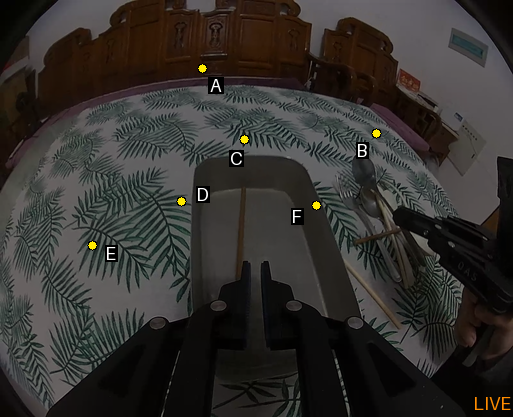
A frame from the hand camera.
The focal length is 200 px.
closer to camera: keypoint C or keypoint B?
keypoint C

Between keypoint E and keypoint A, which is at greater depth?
keypoint A

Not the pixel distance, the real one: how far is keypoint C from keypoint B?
410 mm

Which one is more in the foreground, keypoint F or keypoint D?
keypoint F

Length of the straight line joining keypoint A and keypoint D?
1125 mm

